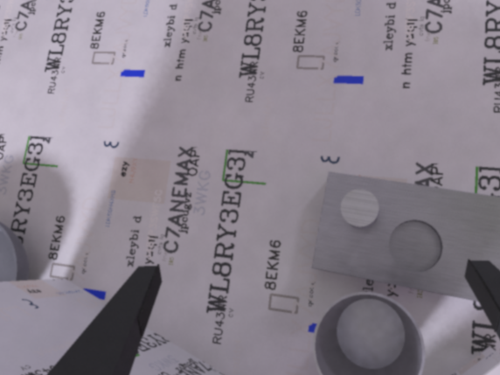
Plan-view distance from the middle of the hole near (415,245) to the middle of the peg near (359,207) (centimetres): 4.6 centimeters
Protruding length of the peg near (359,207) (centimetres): 2.5 centimeters
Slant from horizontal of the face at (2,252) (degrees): 0°
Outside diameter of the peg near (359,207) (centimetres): 2.7 centimeters
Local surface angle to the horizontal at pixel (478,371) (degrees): 90°
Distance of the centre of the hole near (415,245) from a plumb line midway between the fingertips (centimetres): 4.8 centimeters
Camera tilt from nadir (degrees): 19°
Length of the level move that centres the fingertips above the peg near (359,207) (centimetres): 4.1 centimeters
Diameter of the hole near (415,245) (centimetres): 3.8 centimeters
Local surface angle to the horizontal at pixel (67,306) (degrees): 90°
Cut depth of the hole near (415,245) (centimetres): 1.2 centimeters
